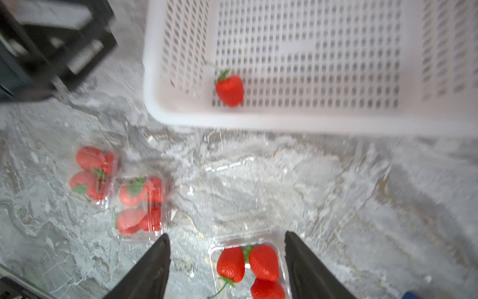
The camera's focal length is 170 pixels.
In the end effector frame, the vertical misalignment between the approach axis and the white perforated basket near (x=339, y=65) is 78 millimetres up.
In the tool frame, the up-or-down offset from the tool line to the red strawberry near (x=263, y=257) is 137 millimetres down.
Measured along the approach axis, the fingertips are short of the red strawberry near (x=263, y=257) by 78 millimetres.
